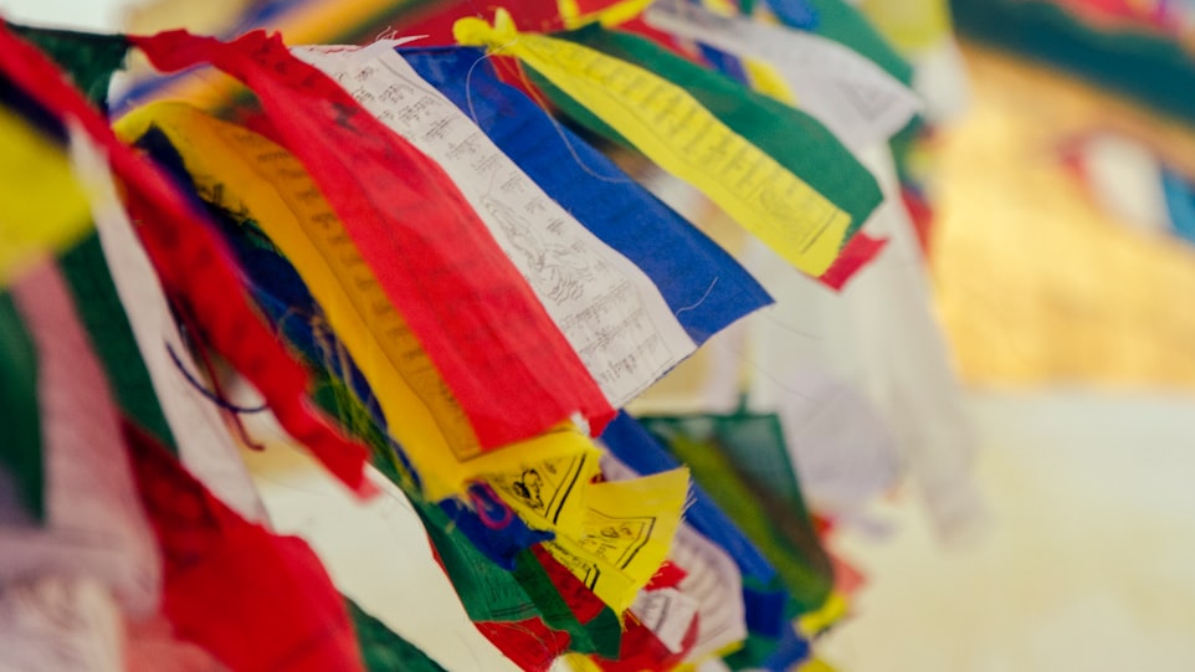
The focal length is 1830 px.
| the deep green cloth @ 743,121–the yellow flag @ 347,299 distance | 23.3 cm. |
| the yellow flag @ 347,299 max extent | 25.6 cm. |
| the yellow flag @ 347,299 depth estimate | 85.5 cm. |
